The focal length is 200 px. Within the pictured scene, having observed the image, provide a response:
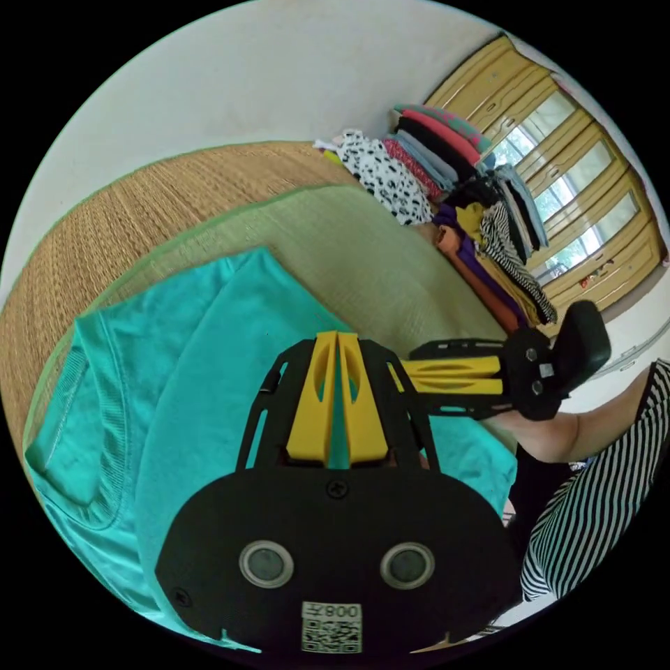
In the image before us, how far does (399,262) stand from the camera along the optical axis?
370 mm

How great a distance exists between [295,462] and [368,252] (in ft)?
1.142

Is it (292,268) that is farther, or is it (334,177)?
(334,177)

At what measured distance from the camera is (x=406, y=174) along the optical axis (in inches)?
20.82

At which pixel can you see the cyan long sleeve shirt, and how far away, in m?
(209, 363), 0.153 m

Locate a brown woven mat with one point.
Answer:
(139, 202)

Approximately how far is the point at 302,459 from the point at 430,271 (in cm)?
47.0

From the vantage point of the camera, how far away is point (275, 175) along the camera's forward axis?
1.085 ft

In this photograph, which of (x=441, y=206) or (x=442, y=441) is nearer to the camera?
(x=442, y=441)

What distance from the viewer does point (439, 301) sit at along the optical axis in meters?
0.376

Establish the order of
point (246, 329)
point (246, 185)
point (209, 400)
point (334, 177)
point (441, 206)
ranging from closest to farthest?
point (209, 400) → point (246, 329) → point (246, 185) → point (334, 177) → point (441, 206)

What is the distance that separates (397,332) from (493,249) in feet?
1.549

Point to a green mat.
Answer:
[363, 244]

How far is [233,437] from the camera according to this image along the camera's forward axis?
0.461ft

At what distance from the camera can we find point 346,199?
1.321 ft

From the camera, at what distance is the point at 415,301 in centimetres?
33.5

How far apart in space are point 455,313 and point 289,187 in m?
0.448

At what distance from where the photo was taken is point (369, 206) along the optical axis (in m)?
0.438

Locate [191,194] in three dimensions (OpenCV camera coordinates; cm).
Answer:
(-25.1, -24.8, 21.7)

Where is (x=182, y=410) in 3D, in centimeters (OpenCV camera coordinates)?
(-13.3, 5.9, 12.8)
